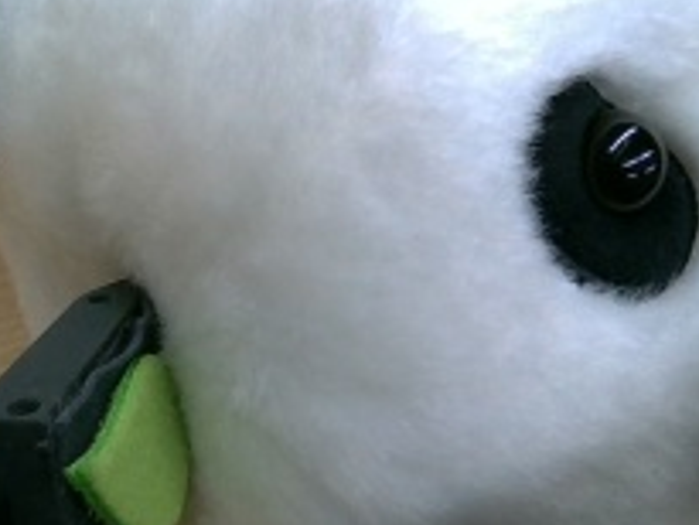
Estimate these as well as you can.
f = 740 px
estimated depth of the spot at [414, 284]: 0.08 m
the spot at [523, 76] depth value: 0.08 m
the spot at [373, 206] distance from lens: 0.08 m
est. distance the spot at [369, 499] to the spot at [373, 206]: 0.03 m
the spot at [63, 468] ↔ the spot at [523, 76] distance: 0.06 m
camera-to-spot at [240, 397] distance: 0.09 m
